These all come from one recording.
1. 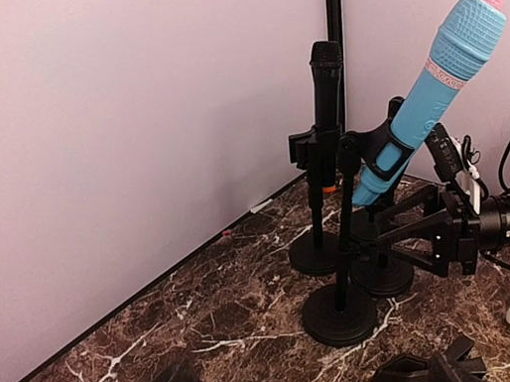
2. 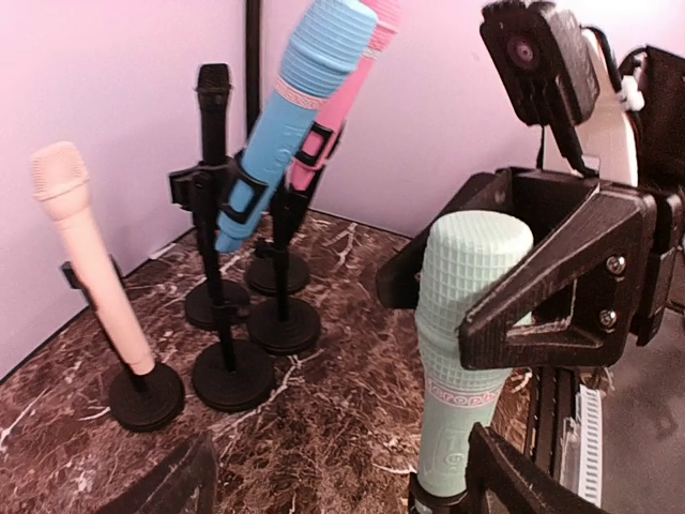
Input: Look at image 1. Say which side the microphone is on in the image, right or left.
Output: Right
